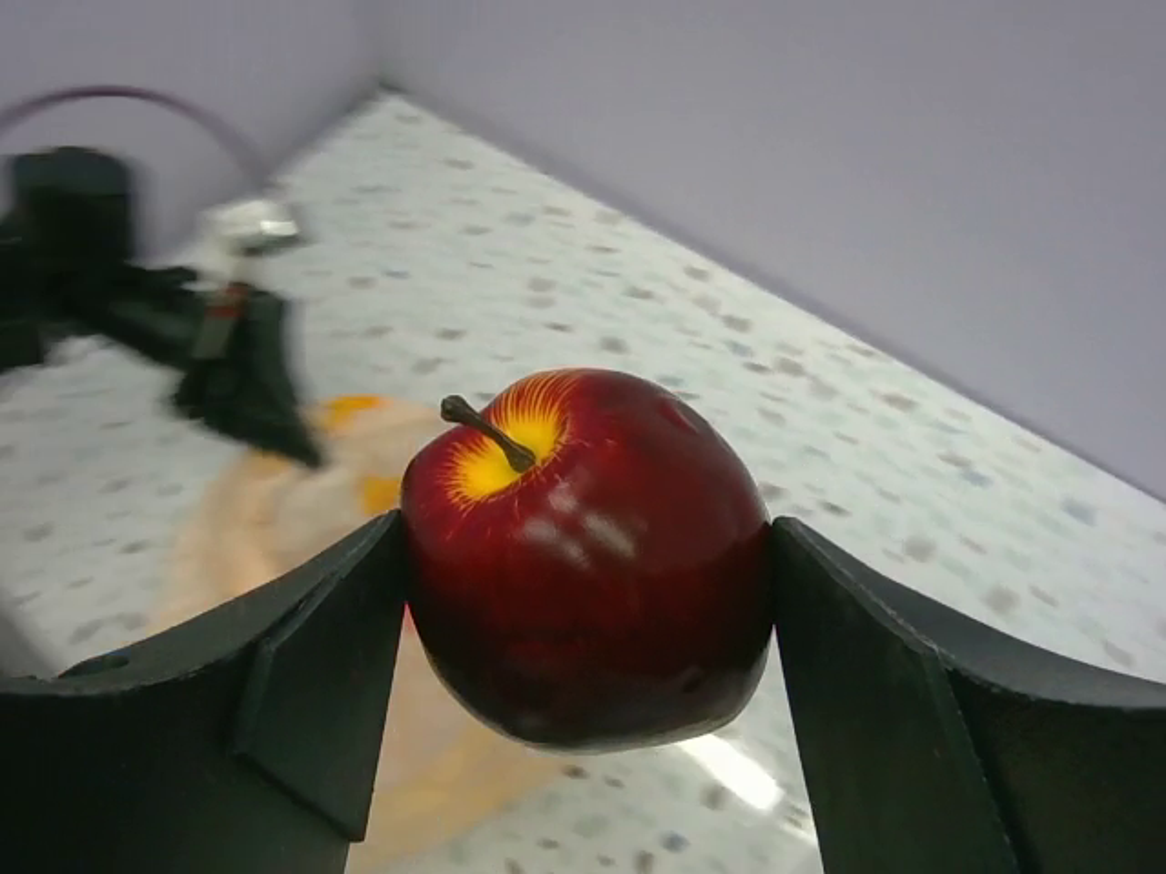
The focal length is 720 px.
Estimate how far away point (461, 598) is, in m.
0.121
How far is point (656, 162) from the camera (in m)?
0.741
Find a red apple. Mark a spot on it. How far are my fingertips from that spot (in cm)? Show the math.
Where the fingertips would meet: pixel (590, 534), depth ≈ 14.9 cm
Red apple: pixel (589, 527), depth ≈ 11.7 cm
Forward = object depth − fingertip depth = 11.7 − 14.9 = -3.2 cm
Right of the fingertips ≈ 0.0 cm
Down from the fingertips ≈ -0.5 cm
Straight-line distance = √(forward² + right² + down²) = √((-3.2)² + 0.0² + (-0.5)²) = 3.2 cm
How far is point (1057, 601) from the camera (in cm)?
59.5
